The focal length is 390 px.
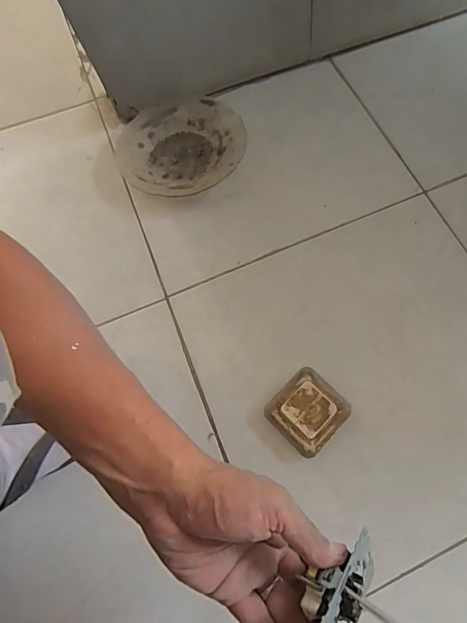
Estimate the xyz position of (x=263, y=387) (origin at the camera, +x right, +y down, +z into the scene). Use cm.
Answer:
(4.1, 9.3, 49.1)

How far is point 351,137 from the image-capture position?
0.587m

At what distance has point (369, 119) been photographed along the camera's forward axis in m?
0.591

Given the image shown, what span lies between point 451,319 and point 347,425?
19.5 centimetres

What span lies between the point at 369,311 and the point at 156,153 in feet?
1.345

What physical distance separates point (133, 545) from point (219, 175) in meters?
0.473

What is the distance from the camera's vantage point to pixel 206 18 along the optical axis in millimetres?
617

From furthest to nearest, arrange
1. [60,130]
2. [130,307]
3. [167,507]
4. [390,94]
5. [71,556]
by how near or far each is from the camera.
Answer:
[60,130]
[390,94]
[130,307]
[71,556]
[167,507]

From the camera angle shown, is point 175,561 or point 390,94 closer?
point 175,561

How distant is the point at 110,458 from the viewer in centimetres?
27.1

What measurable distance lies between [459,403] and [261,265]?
311 millimetres

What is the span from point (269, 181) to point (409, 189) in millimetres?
209

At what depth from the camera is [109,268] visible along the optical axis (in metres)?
0.583

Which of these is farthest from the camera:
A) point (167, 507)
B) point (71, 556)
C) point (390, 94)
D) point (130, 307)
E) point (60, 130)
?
point (60, 130)

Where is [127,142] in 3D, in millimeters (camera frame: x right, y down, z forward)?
(-156, -262, 630)

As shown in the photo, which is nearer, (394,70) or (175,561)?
(175,561)

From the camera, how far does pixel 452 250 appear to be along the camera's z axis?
1.670ft

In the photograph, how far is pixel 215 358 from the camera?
0.515 meters

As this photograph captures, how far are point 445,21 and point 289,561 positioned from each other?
2.814 feet

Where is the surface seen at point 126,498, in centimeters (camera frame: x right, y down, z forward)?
(-6.5, 11.9, 27.2)

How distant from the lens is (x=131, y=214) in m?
0.614

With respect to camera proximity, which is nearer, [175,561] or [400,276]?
[175,561]

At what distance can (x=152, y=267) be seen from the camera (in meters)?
0.575
